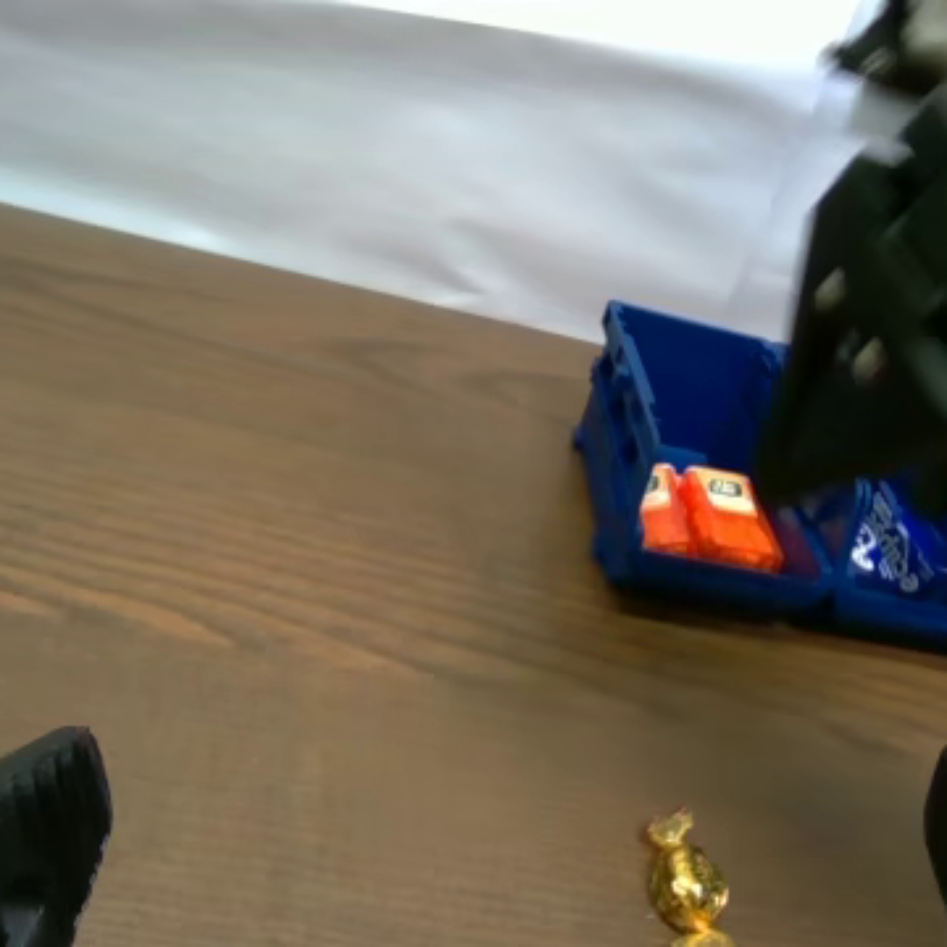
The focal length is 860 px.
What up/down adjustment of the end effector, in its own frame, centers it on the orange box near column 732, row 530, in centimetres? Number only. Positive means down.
12.9
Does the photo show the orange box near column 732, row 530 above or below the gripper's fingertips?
above
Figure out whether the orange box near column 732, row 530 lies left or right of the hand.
right
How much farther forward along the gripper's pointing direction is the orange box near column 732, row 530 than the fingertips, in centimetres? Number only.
28.6
